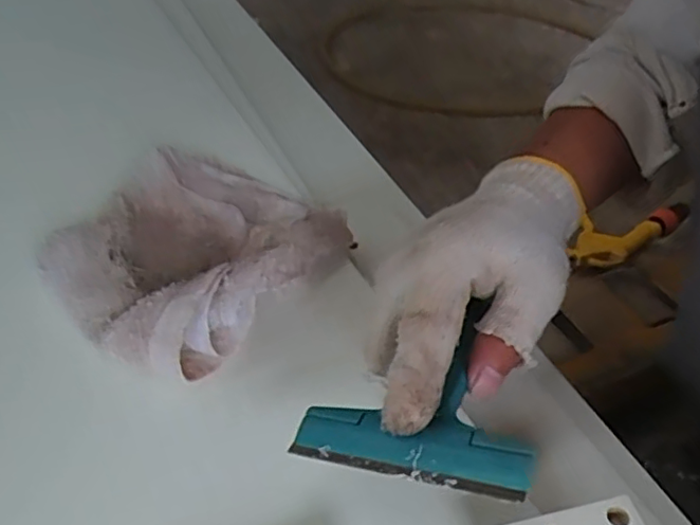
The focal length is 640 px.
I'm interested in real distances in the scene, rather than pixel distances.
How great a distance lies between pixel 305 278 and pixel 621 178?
19.9cm

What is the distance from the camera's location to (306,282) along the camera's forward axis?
39.0 centimetres

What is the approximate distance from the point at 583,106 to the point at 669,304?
29.0 centimetres

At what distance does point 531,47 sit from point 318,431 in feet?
3.39

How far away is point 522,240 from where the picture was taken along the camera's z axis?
0.30 metres

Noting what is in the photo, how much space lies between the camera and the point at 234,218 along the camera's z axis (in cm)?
43.5

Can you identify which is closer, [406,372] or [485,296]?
[406,372]

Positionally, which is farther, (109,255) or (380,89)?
(380,89)

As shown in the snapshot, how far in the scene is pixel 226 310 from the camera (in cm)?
33.3

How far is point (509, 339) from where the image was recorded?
289 mm

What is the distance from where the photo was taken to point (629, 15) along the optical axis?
393mm

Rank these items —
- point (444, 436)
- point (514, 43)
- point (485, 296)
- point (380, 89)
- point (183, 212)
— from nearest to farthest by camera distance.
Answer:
point (444, 436), point (485, 296), point (183, 212), point (380, 89), point (514, 43)

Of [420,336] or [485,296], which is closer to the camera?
[420,336]

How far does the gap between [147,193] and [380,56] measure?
2.244 feet

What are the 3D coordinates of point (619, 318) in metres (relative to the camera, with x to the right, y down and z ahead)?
(0.242, 0.050, 0.564)

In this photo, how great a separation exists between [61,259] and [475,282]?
0.787 ft

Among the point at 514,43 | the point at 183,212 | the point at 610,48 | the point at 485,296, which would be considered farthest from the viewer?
the point at 514,43

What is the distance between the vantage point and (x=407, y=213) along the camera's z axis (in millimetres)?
551

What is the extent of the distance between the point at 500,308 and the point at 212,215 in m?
0.22

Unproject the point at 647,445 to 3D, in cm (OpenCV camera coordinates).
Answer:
(24.5, 15.0, 51.1)

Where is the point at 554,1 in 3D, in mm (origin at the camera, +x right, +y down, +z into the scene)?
(409, -520, 1277)

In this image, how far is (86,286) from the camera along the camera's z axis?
1.215 feet

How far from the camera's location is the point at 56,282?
0.37 metres
